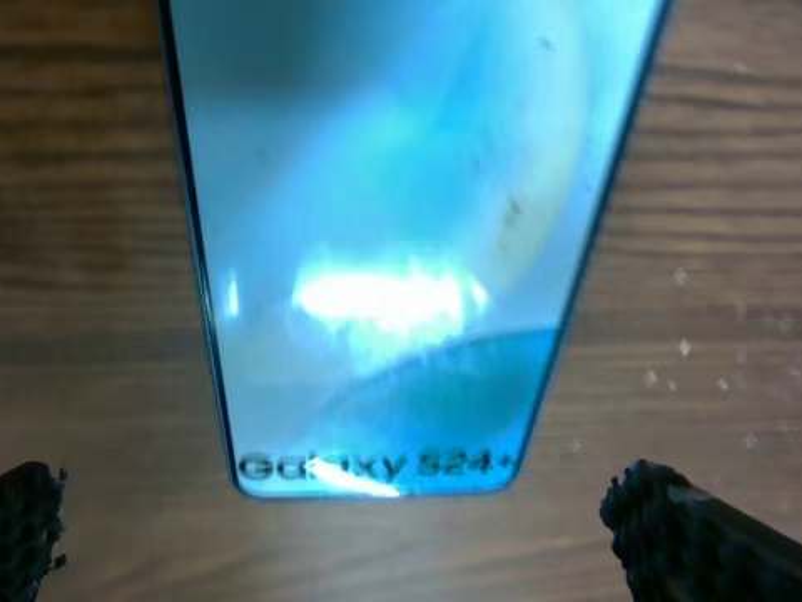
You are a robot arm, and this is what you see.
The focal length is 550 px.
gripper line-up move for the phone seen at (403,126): right by 0.014 meters, then up by 0.059 meters
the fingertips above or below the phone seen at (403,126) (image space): below
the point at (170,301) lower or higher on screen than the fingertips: higher
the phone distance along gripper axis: 0.022 meters
